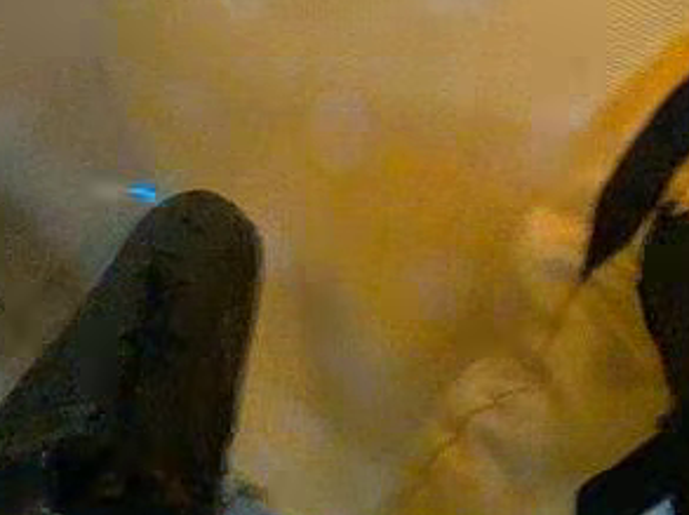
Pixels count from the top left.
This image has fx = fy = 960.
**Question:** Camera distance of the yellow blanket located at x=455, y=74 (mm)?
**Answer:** 110 mm

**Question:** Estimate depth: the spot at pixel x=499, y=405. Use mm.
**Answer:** 122 mm

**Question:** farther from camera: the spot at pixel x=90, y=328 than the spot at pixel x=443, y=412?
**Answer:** no

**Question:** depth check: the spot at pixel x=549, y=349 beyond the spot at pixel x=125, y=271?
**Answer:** yes

